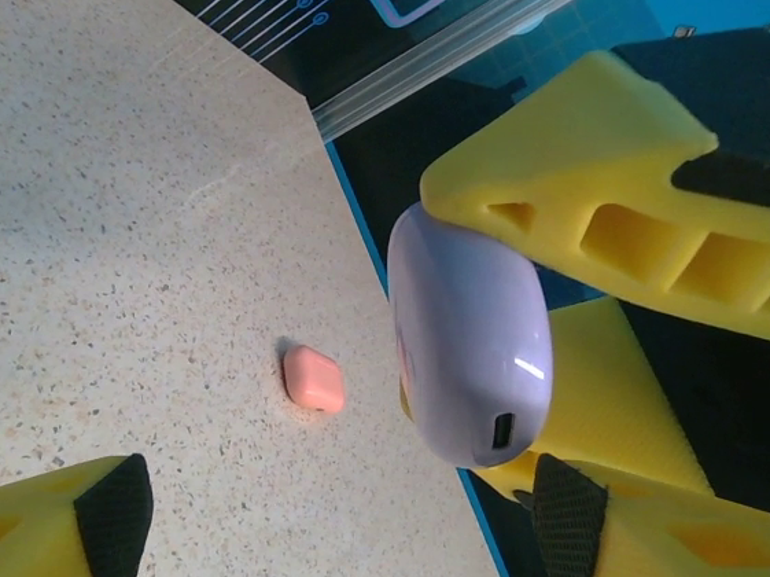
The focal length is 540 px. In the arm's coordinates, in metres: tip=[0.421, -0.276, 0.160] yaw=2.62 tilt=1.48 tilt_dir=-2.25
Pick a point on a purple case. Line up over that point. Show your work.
Purple case: pixel (471, 340)
Where the gripper would land: (342, 486)
Offset right in the picture ≈ -0.016 m, after correcting for the viewing angle (in raw pixels, the point is right of the landing spot)
Offset up in the picture ≈ 0.005 m
Picture right, in the arm's axes = (cos(yaw), sin(yaw)) = (cos(2.62), sin(2.62)) = (-0.867, 0.498)
Picture up, in the arm's axes = (-sin(yaw), cos(yaw)) = (-0.498, -0.867)
Move = offset right × picture right + offset up × picture up = -0.016 × (-0.867, 0.498) + 0.005 × (-0.498, -0.867) = (0.011, -0.012) m
Goal = tip + move = (0.421, -0.276) + (0.011, -0.012) = (0.432, -0.288) m
Distance to move = √(0.011² + (-0.012)²) = 0.016 m
Lined up before the move (within 0.02 m)? 0.016 < 0.02, so yes
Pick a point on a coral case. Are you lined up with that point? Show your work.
Coral case: pixel (315, 377)
Where the gripper would land: (342, 486)
Offset right in the picture ≈ 0.152 m, after correcting for the viewing angle (in raw pixels, the point is left of the landing spot)
Offset up in the picture ≈ 0.207 m
Picture right, in the arm's axes = (cos(yaw), sin(yaw)) = (cos(2.62), sin(2.62)) = (-0.867, 0.498)
Picture up, in the arm's axes = (-sin(yaw), cos(yaw)) = (-0.498, -0.867)
Move = offset right × picture right + offset up × picture up = 0.152 × (-0.867, 0.498) + 0.207 × (-0.498, -0.867) = (-0.235, -0.104) m
Goal = tip + move = (0.421, -0.276) + (-0.235, -0.104) = (0.186, -0.380) m
Distance to move = √((-0.235)² + (-0.104)²) = 0.257 m
Lined up (within 0.02 m)? 0.257 ≥ 0.02, so no
